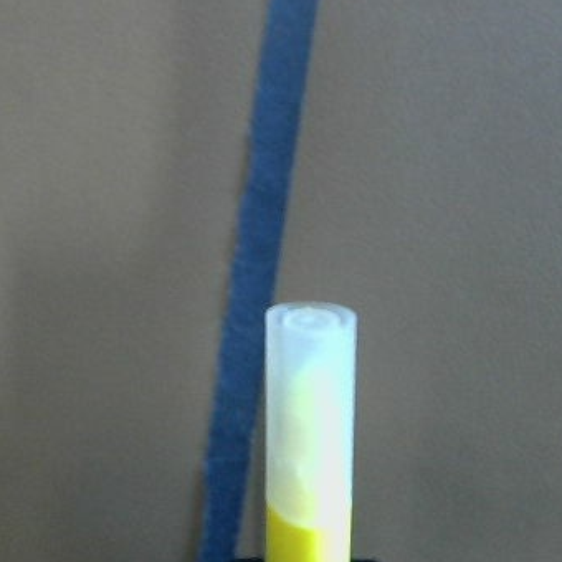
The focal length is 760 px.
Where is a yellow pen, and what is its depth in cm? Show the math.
Pixel: (309, 344)
Edges: (267, 446), (353, 447)
Span in pixels = sqrt((353 - 267)**2 + (447 - 446)**2) = 86 px
Physical span ~ 1.4 cm
Distance = focal length * physical span / span in pixels = 760 * 1.4 / 86 = 12.4 cm
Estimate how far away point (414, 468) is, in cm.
16.7
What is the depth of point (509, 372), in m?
0.164
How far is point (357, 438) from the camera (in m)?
0.167
